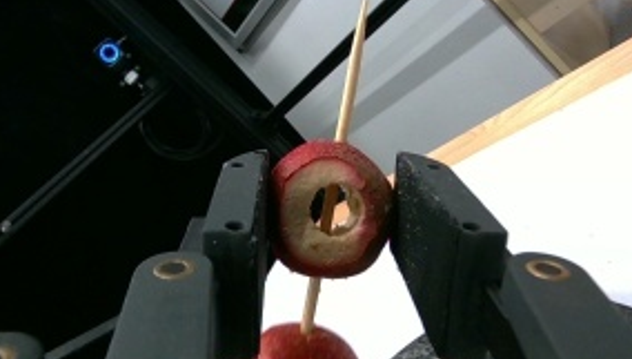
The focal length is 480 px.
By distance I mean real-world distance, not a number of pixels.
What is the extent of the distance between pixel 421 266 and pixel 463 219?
0.018 meters

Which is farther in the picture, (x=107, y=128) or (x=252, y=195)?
(x=107, y=128)

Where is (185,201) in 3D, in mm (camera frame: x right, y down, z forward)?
(-432, 73, 1582)

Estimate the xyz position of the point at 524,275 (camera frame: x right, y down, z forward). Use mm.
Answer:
(29, 14, 70)

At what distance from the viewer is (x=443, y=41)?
1559mm

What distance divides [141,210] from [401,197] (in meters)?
1.474

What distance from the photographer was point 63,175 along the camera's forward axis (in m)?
1.308

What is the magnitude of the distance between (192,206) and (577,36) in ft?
4.522

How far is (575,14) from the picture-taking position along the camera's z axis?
165.1cm

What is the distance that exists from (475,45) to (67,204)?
1308mm

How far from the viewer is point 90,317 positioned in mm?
1269

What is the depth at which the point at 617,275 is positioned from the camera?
0.225 meters

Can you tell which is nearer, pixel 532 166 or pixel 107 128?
pixel 532 166

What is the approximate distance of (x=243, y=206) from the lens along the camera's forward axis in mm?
85

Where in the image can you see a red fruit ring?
[346,237]

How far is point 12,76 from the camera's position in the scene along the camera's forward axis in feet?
4.378

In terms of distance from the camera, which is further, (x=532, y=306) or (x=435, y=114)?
(x=435, y=114)

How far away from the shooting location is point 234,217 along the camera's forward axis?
0.081 metres
